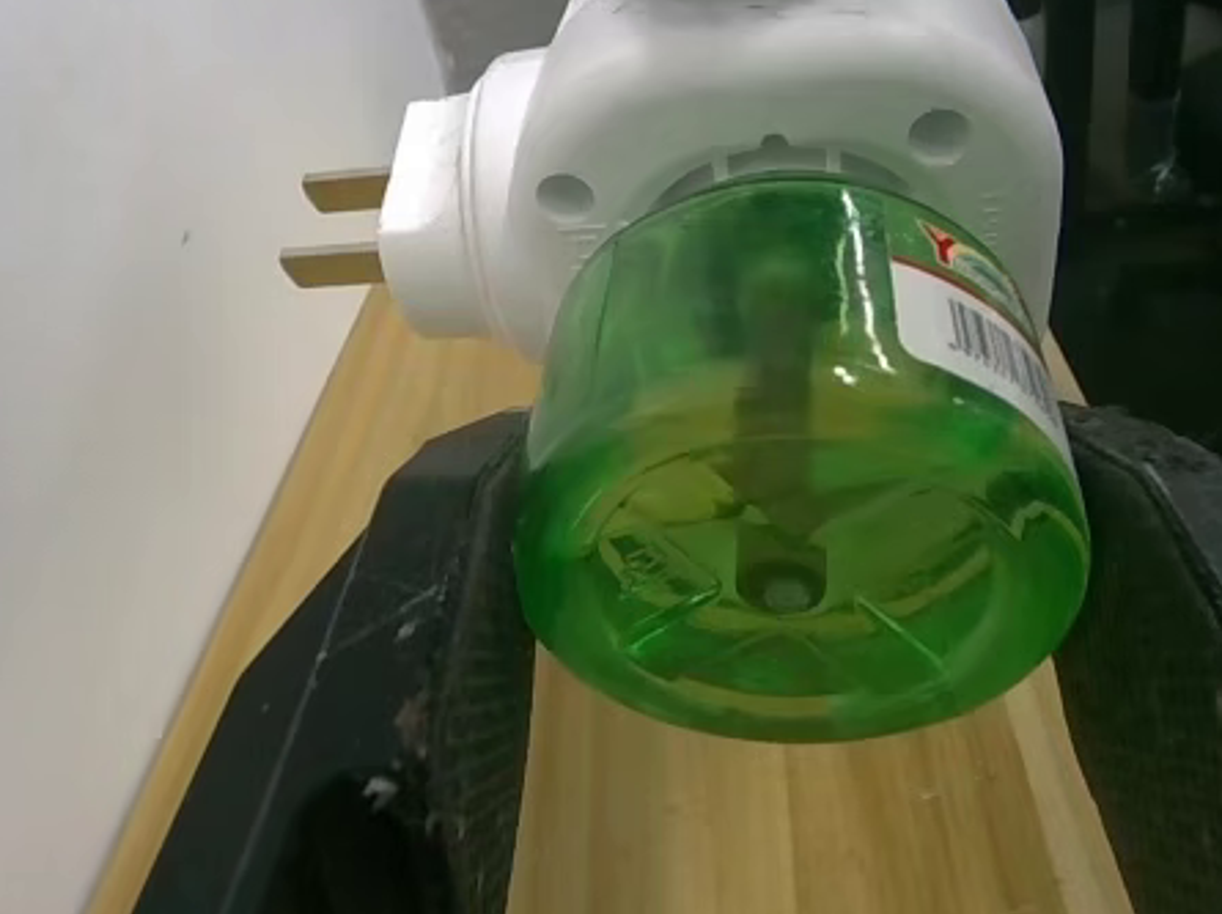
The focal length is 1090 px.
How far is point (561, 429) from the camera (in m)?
0.078
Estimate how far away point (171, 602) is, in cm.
32.1
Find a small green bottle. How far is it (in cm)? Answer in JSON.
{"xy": [803, 520], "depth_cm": 7.7}
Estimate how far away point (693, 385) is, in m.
0.073
